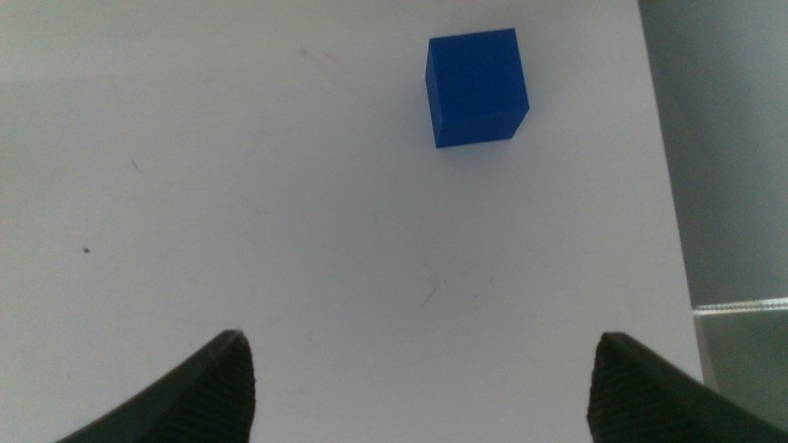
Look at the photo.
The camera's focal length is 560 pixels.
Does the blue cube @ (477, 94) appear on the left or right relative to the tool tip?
right
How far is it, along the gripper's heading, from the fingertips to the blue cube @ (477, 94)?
around 0.219 m
